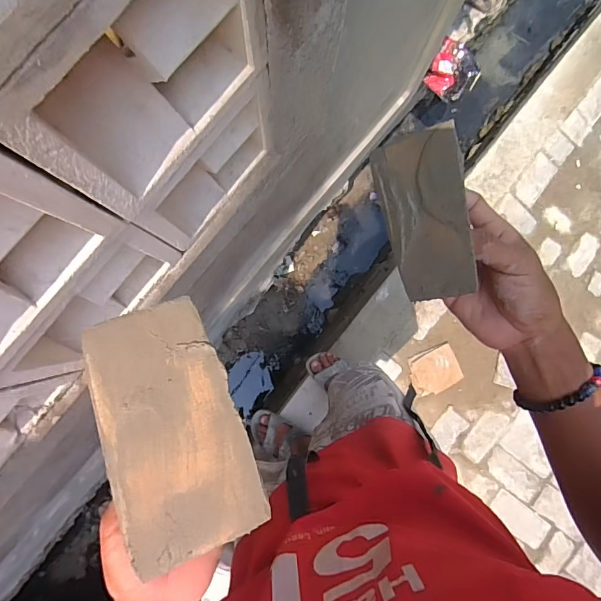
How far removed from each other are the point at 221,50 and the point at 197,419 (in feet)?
1.036

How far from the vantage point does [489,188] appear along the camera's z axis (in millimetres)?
1408

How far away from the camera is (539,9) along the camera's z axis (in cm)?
165.9

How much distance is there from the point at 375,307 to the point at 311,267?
39.2cm

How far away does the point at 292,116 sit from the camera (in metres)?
0.529

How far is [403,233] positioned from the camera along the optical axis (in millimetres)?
313

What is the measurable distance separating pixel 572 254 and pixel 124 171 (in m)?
1.502

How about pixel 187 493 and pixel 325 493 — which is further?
pixel 325 493

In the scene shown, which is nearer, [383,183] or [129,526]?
[129,526]

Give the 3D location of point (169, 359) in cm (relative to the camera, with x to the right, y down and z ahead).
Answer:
(-9.2, 4.1, 30.6)

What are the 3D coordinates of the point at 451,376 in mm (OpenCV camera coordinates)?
(499, 252, 1399)

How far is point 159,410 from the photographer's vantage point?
0.293m

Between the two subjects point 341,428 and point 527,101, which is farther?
point 527,101

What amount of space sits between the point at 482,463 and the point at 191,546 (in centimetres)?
134.7

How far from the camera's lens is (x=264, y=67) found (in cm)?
39.9

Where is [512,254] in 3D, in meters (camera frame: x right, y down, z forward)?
(0.150, -0.032, 0.295)

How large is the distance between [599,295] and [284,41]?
58.16 inches

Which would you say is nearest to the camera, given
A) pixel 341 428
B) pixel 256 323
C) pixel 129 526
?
pixel 129 526

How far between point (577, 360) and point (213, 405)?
27.5 centimetres

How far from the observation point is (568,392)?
1.045 ft

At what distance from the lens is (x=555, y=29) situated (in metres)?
1.665

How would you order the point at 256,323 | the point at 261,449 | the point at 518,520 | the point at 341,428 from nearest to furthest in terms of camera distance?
1. the point at 341,428
2. the point at 261,449
3. the point at 518,520
4. the point at 256,323

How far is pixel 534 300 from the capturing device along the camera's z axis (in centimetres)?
29.6
